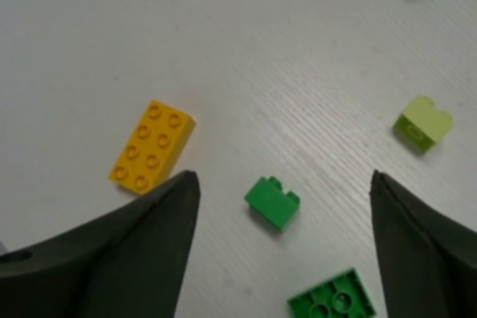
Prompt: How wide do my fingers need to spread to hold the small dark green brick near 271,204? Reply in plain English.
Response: 2.2 centimeters wide.

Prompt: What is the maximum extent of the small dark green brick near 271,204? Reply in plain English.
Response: It comes to about 3.3 centimeters.

